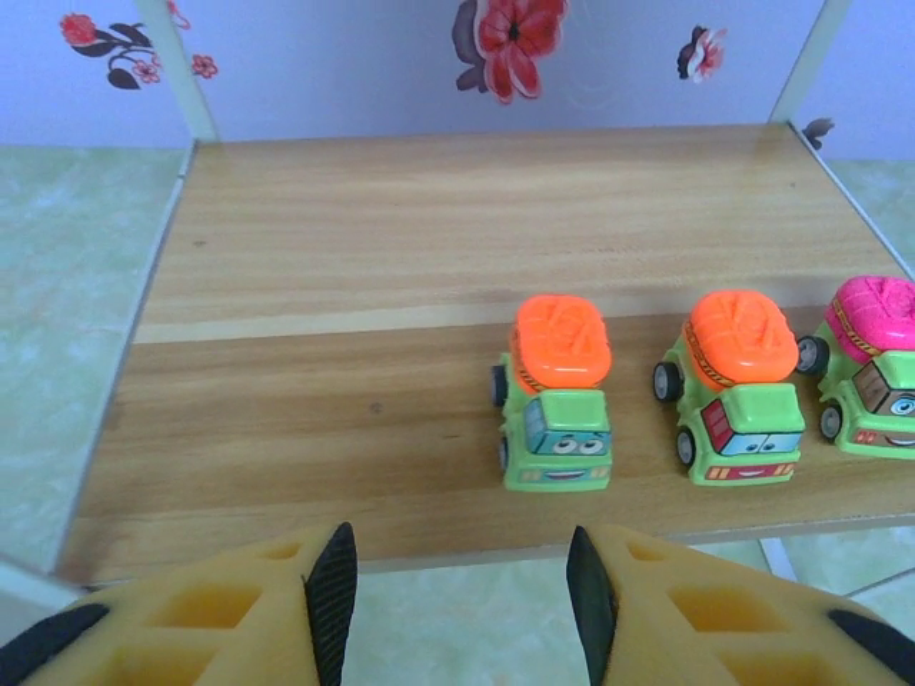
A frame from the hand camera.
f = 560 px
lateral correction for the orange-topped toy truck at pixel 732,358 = right
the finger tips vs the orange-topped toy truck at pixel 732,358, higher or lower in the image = lower
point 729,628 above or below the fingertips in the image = below
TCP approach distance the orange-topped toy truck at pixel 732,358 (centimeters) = 6.1
